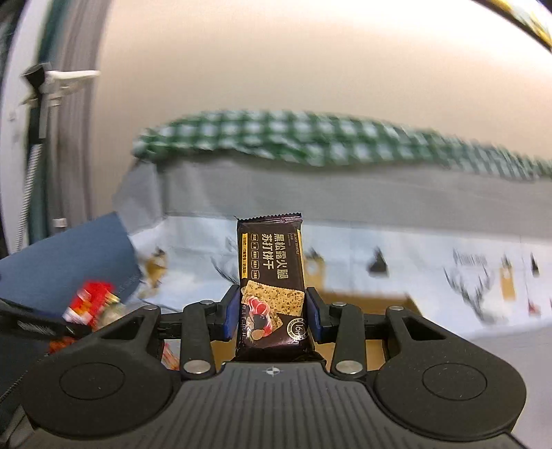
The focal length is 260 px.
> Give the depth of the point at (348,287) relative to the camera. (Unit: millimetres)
594
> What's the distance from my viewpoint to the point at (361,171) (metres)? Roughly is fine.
0.61
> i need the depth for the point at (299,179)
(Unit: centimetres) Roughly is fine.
62
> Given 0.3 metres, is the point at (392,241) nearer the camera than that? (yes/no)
no
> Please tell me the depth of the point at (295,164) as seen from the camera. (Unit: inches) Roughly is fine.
24
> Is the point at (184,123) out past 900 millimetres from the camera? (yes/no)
no
